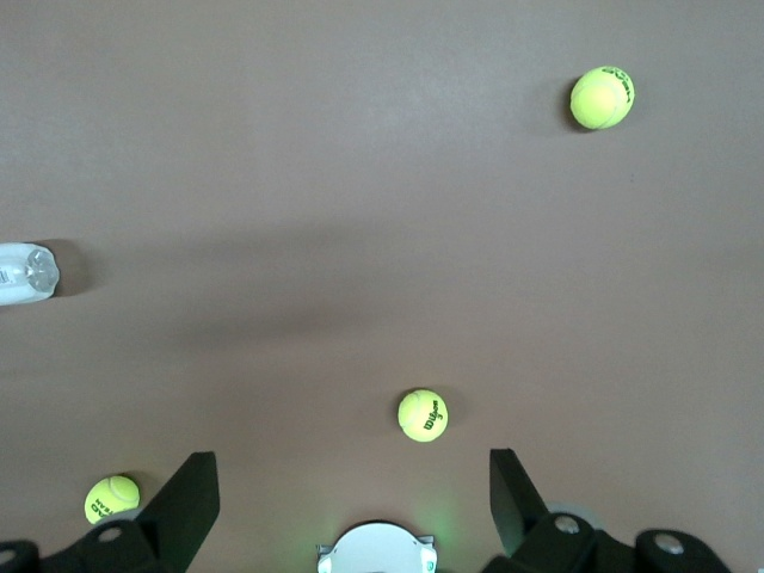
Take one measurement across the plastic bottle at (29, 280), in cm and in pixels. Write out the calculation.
Real size ~ 7.0 cm
Edges: (29, 244), (29, 302)
Size in the image = 302 - 244 = 58 px
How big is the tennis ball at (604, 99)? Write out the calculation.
Real size ~ 6.4 cm
Edges: (581, 76), (622, 117)
Size in the image = sqrt((622 - 581)**2 + (117 - 76)**2) = 58 px
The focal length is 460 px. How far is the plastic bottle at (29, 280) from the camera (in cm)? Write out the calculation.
Depth = focal length * real size / size in the image = 460 * 7.0 / 58 = 55.5 cm
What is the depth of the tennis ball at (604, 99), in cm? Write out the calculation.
Depth = focal length * real size / size in the image = 460 * 6.4 / 58 = 50.8 cm
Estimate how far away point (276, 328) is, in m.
0.625
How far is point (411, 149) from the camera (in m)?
0.565
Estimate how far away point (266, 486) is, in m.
0.693
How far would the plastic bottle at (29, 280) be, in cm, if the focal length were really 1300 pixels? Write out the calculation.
Depth = focal length * real size / size in the image = 1300 * 7.0 / 58 = 156.9 cm
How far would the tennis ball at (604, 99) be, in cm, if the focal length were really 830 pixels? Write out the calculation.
Depth = focal length * real size / size in the image = 830 * 6.4 / 58 = 91.6 cm
